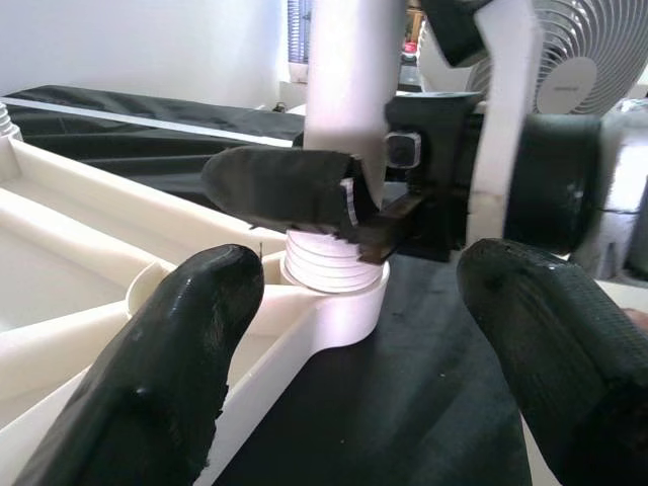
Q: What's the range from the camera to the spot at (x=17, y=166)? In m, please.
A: 0.296 m or so.
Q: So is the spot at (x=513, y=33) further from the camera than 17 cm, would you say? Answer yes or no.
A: No.
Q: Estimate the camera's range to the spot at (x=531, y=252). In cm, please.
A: Roughly 7.8 cm from the viewpoint.
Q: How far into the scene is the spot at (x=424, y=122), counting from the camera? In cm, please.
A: Roughly 12.3 cm.
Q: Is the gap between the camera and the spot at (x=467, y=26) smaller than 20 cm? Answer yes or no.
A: Yes.
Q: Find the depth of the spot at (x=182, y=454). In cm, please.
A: Depth: 6.3 cm.
